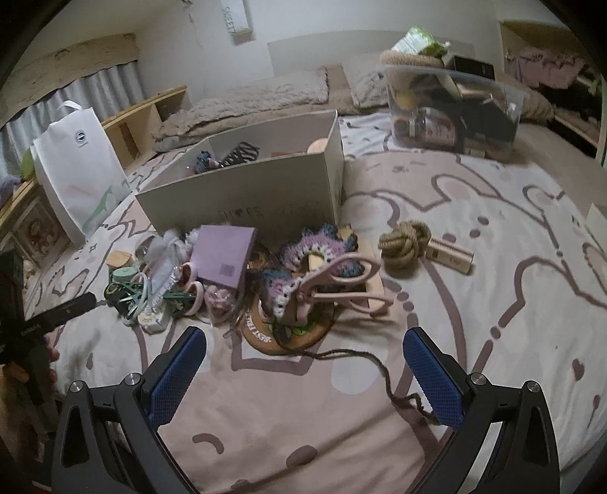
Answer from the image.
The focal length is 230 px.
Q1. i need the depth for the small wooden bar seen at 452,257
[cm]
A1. Estimated at 22.1 cm.

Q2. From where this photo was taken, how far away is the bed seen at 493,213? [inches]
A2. I'd estimate 10.7 in.

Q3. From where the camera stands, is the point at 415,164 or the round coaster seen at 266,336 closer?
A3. The round coaster seen at 266,336, by the look of it.

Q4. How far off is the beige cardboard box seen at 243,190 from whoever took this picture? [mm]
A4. Somewhere near 264 mm.

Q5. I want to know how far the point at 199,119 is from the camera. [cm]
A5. Maybe 80.2 cm.

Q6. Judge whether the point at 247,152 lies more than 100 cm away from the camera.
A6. no

